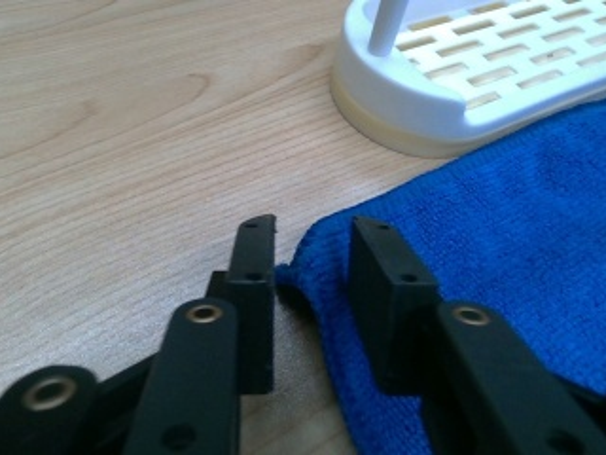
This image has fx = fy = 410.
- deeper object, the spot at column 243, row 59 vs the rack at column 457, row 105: The spot at column 243, row 59
